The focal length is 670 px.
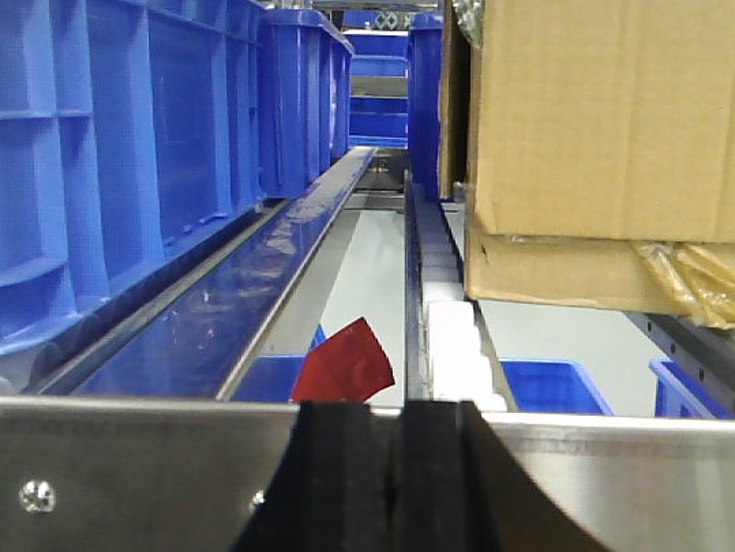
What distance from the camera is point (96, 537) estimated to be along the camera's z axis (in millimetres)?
161

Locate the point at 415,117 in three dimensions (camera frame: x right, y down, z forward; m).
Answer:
(0.046, -0.154, 0.655)

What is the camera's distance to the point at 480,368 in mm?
253

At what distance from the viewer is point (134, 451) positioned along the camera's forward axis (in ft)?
0.557

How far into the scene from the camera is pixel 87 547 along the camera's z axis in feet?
0.533

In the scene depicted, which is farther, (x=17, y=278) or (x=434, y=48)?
(x=434, y=48)

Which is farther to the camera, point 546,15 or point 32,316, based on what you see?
point 546,15

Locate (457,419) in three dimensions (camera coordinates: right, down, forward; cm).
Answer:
(1.4, 2.2, 10.6)

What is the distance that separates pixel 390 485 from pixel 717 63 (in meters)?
0.263

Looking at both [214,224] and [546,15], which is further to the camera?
[214,224]

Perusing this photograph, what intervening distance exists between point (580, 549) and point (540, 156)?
0.802ft

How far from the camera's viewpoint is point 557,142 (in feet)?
0.972

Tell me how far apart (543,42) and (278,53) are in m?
0.369

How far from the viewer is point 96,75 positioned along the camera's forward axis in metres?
0.287

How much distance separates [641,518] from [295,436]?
9.4cm

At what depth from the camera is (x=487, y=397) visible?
233 mm

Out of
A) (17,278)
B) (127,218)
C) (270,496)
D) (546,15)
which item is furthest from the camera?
(127,218)

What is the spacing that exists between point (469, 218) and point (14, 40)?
0.645ft

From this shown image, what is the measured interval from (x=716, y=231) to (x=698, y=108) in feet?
0.176

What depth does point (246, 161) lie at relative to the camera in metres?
0.550

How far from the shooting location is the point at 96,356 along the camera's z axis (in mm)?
260

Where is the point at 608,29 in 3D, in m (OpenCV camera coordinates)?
(0.102, -0.104, 0.284)

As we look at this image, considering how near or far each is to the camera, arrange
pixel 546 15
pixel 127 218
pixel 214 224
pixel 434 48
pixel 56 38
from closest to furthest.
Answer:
pixel 56 38, pixel 546 15, pixel 127 218, pixel 214 224, pixel 434 48
